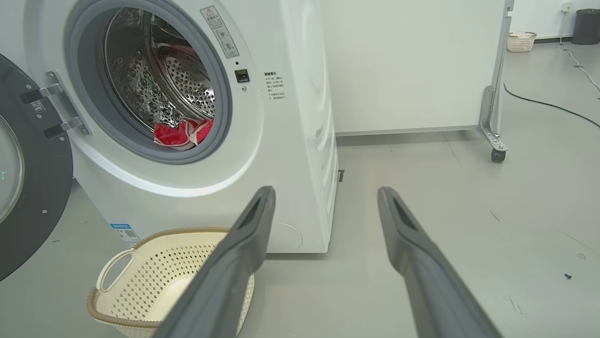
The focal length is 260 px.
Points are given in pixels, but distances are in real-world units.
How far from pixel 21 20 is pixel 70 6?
3.40 inches

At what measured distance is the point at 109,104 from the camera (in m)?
0.526

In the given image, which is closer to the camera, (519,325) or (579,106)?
(519,325)

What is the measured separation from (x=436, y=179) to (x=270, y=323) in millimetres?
598

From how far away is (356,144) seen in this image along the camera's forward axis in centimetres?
104.0

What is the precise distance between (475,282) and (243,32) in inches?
23.27

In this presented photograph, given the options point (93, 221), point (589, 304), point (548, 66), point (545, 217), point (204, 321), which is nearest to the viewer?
point (204, 321)

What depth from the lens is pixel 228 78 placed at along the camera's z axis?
0.419 meters

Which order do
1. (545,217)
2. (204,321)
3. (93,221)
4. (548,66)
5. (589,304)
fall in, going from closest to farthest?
(204,321)
(589,304)
(545,217)
(93,221)
(548,66)

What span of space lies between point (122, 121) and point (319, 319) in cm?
54.0

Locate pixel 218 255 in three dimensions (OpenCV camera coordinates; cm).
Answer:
(-2.1, 2.3, 7.0)

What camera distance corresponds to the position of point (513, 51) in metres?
1.742

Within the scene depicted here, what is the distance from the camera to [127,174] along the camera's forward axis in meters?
0.568

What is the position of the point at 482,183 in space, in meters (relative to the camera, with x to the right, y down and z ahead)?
(0.514, 0.041, 0.716)

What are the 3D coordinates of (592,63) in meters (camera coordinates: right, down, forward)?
(1.679, -0.608, 1.355)

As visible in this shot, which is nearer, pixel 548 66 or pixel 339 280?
pixel 339 280

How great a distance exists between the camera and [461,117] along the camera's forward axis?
2.909 feet

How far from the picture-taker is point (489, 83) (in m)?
0.810

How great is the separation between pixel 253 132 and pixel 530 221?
647 mm

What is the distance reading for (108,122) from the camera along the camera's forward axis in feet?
1.692

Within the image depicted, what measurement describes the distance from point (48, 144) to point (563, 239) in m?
1.010

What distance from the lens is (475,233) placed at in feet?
1.905

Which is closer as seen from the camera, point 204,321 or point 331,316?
point 204,321
